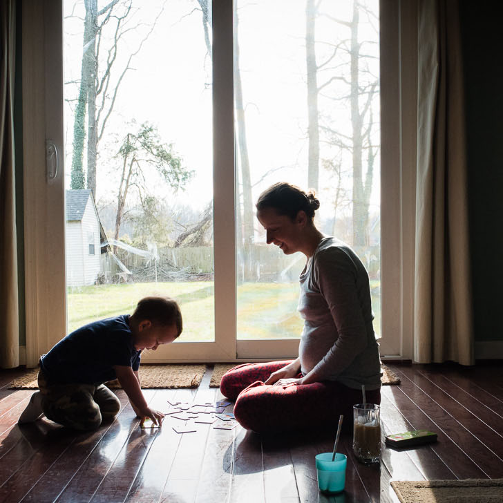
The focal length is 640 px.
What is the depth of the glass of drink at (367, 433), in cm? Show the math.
Opposite edges: (367, 403), (367, 462)
True size ≈ 17.9 cm
Apparent size = 462 − 403 = 59 px
Distance from the camera = focal length × true size ÷ apparent size = 640 × 17.9 ÷ 59 = 194.2 cm
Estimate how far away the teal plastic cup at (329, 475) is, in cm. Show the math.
Opposite edges: (331, 452), (331, 493)
True size ≈ 11.0 cm
Apparent size = 493 − 452 = 41 px
Distance from the camera = focal length × true size ÷ apparent size = 640 × 11.0 ÷ 41 = 171.7 cm
